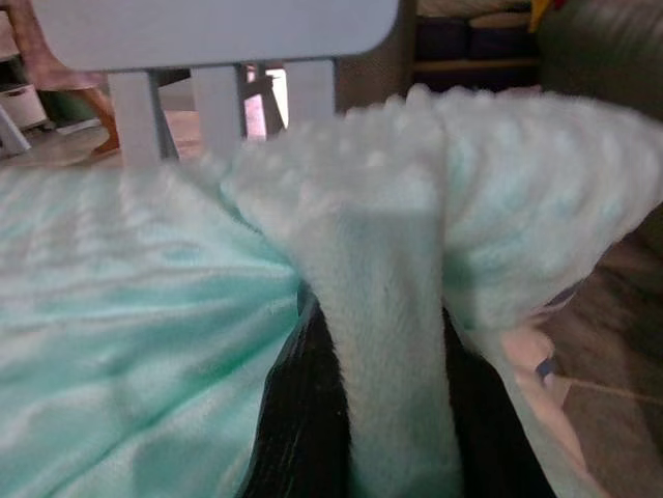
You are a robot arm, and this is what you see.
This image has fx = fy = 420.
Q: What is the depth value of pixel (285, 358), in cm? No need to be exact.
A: ~7 centimetres.
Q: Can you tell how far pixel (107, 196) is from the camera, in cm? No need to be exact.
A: ~15 centimetres.
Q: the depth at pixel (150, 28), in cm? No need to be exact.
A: ~38 centimetres.
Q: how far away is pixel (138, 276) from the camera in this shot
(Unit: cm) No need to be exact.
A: ~11 centimetres.
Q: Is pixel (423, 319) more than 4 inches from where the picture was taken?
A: No.
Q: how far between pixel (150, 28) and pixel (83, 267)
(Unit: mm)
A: ~344 millimetres.
